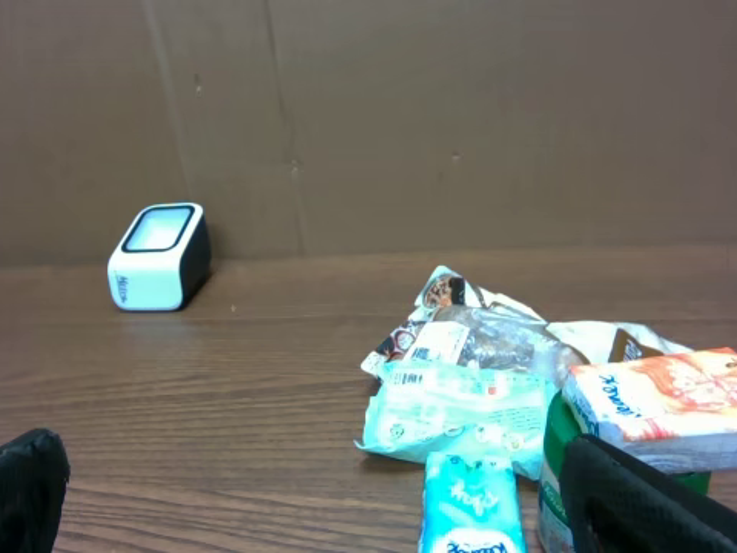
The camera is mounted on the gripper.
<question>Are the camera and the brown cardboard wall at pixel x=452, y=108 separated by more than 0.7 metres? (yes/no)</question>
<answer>No</answer>
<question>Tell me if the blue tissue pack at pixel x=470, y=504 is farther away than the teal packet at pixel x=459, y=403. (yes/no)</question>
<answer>No</answer>
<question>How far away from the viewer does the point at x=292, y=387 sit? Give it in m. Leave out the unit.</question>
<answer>0.407</answer>
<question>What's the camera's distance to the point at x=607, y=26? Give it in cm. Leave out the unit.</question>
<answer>50.6</answer>
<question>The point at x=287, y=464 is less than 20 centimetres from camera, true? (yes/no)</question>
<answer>No</answer>
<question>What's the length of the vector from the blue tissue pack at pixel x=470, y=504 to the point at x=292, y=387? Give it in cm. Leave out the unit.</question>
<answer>18.4</answer>
